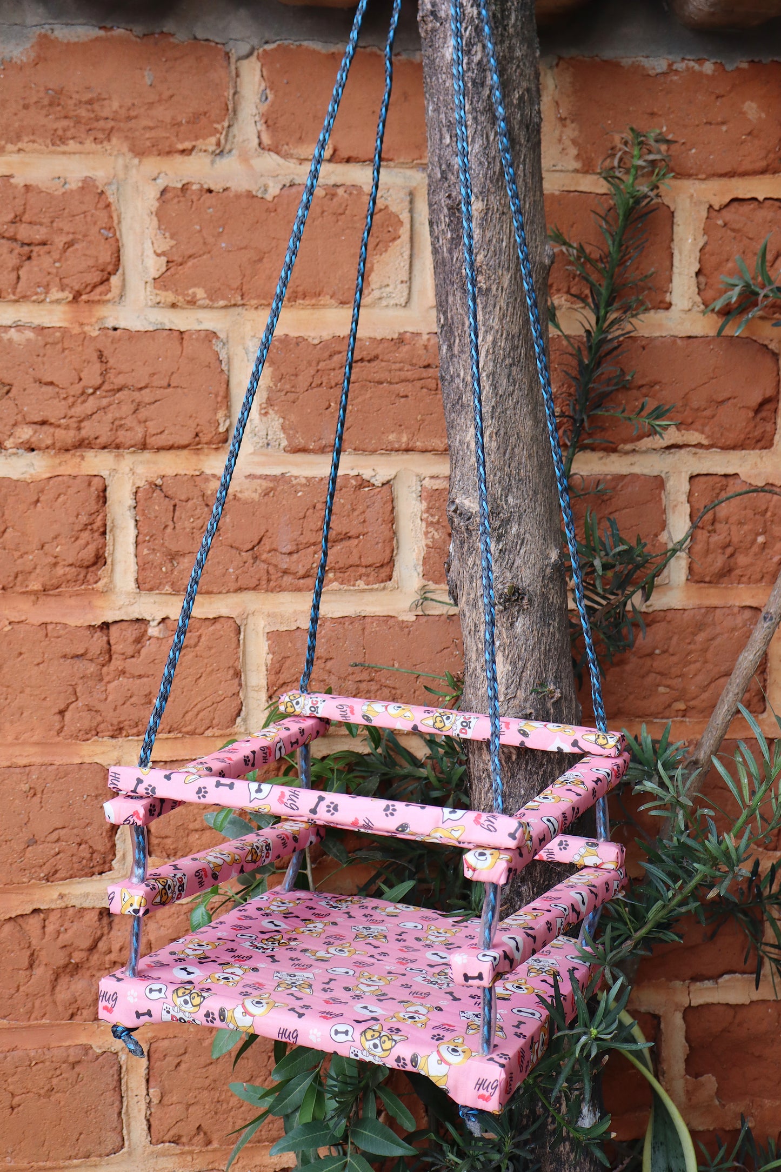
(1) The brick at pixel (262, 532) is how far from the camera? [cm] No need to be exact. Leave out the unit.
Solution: 130
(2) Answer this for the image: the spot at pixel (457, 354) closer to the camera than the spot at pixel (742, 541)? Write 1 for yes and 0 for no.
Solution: 1
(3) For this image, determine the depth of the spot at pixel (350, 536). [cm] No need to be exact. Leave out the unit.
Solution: 130
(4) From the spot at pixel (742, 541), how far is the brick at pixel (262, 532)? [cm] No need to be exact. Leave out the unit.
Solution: 44
